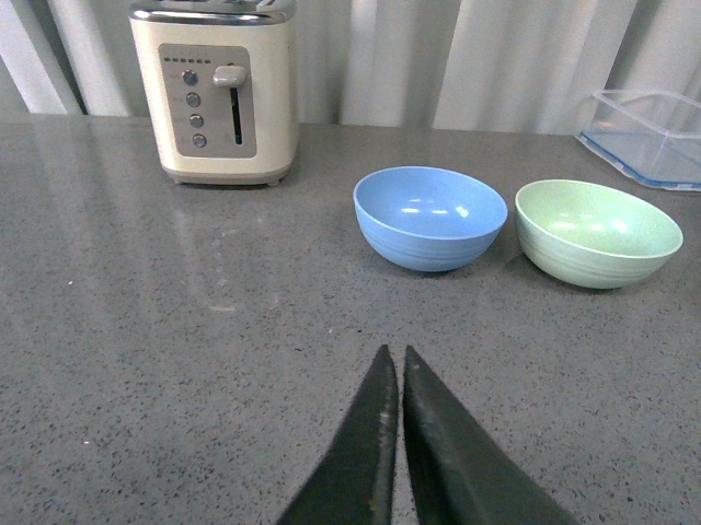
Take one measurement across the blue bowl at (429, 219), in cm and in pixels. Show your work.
Actual span ≈ 12.4 cm
Opposite edges: (357, 218), (505, 218)
Span in pixels = 505 - 357 = 148 px
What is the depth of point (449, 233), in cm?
41.8
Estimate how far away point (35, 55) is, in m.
0.641
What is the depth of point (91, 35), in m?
0.632
